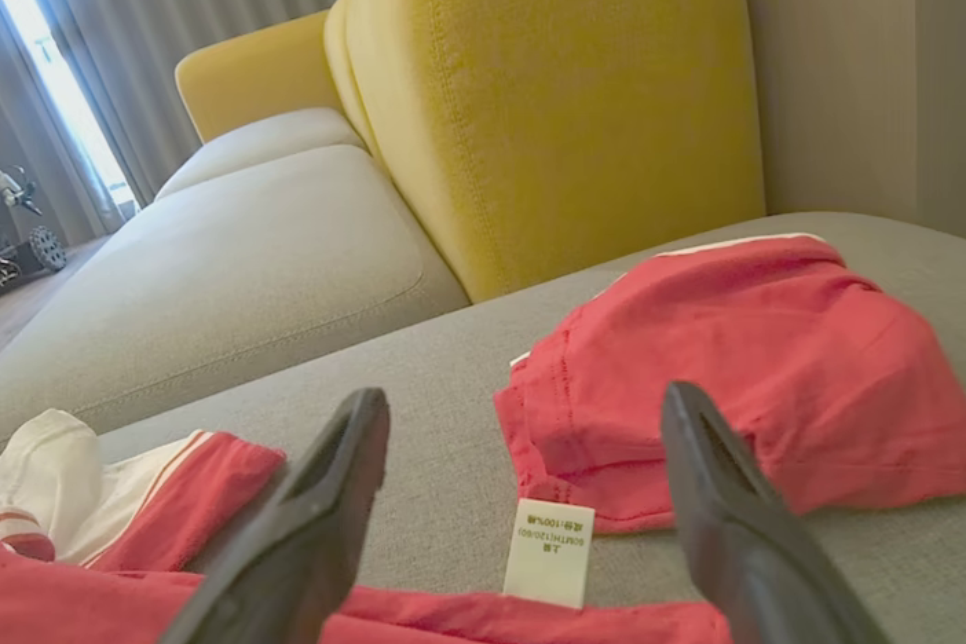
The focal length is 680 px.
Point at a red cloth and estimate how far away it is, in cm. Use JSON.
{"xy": [743, 317], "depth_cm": 29.2}
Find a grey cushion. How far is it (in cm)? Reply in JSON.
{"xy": [273, 266], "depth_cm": 76.1}
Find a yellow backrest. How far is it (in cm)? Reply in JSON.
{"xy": [535, 35], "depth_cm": 55.0}
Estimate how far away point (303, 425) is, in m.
0.370
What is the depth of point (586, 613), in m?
0.210
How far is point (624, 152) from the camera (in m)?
0.608
